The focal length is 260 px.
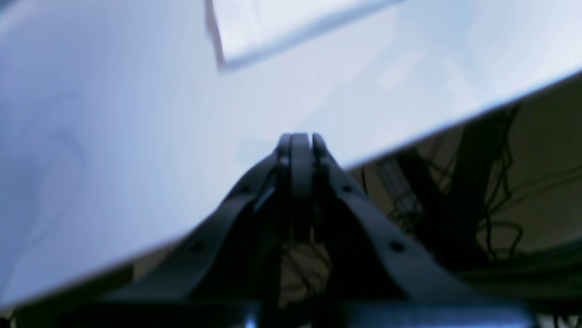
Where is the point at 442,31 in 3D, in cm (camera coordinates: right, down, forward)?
(9.3, -8.1, 15.4)

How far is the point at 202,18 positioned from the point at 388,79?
0.165 metres

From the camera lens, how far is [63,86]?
0.245 m

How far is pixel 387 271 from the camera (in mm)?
55

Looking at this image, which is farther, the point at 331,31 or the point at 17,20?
the point at 17,20

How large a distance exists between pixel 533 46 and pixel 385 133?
9.5cm

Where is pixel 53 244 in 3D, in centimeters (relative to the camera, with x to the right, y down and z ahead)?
(-17.5, 5.9, 19.2)

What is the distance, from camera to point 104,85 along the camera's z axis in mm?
229

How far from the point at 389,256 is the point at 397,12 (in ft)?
0.550

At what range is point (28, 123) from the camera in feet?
0.798

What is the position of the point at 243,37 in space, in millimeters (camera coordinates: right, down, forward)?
(-35, -93, 190)

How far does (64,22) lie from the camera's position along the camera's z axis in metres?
0.286

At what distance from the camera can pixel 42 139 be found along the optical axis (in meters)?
0.231

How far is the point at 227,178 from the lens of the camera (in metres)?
0.165

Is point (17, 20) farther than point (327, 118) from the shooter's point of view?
Yes

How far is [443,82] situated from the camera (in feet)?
0.477

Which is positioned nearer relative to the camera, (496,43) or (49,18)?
(496,43)

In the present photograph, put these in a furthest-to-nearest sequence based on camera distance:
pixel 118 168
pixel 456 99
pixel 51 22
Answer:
pixel 51 22 → pixel 118 168 → pixel 456 99

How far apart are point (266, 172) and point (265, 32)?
0.439 ft

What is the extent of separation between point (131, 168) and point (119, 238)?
0.049 m

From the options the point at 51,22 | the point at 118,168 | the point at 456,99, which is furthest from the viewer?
the point at 51,22

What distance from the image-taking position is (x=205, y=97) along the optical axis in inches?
7.43
